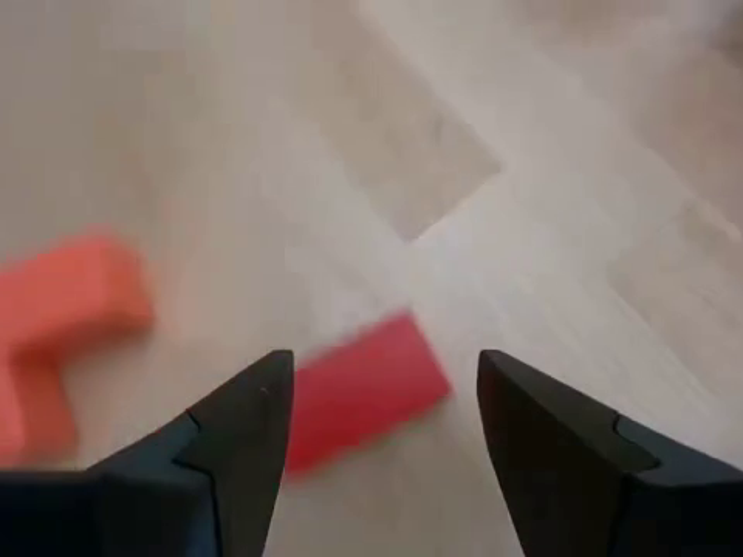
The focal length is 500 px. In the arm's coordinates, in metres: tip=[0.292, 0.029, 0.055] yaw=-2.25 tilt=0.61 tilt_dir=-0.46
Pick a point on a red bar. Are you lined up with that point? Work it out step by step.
Red bar: at (366, 392)
Going straight down, the gripper lands at: (395, 377)
Offset right in the picture ≈ -0.009 m
Offset up in the picture ≈ -0.005 m
Picture right, in the arm's axes = (cos(yaw), sin(yaw)) = (cos(-2.25), sin(-2.25)) = (-0.628, -0.778)
Picture up, in the arm's axes = (-sin(yaw), cos(yaw)) = (0.778, -0.628)
Move = offset right × picture right + offset up × picture up = -0.009 × (-0.628, -0.778) + (-0.005) × (0.778, -0.628) = (0.002, 0.010) m
New position = tip + move = (0.292, 0.029) + (0.002, 0.010) = (0.294, 0.039) m
Length of the move = √(0.002² + 0.010²) = 0.010 m
Lined up (within 0.02 m)? 0.010 < 0.02, so yes
